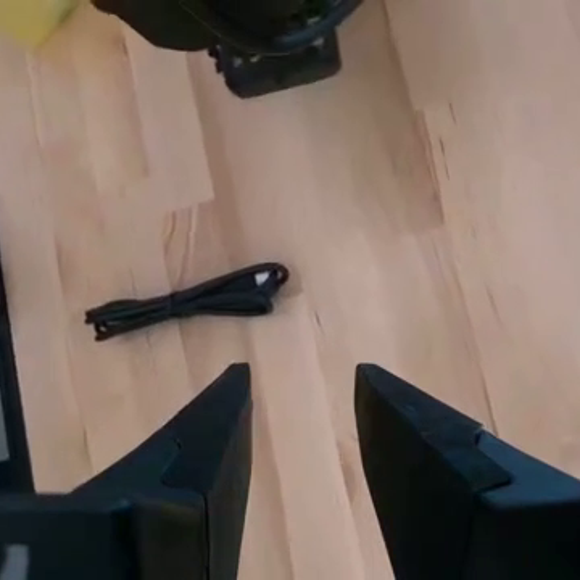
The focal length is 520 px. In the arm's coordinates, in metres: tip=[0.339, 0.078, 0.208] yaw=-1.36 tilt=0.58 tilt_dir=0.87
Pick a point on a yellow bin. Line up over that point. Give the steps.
Yellow bin: at (33, 26)
Where the gripper would land: (412, 356)
Offset right in the picture ≈ -0.277 m
Offset up in the picture ≈ 0.253 m
Picture right, in the arm's axes = (cos(yaw), sin(yaw)) = (cos(-1.36), sin(-1.36)) = (0.209, -0.978)
Picture up, in the arm's axes = (-sin(yaw), cos(yaw)) = (0.978, 0.209)
Move = offset right × picture right + offset up × picture up = -0.277 × (0.209, -0.978) + 0.253 × (0.978, 0.209) = (0.190, 0.324) m
New position = tip + move = (0.339, 0.078) + (0.190, 0.324) = (0.529, 0.402) m
Distance to move = √(0.190² + 0.324²) = 0.376 m
Lined up to begin with (within 0.02 m)? 0.376 ≥ 0.02, so no
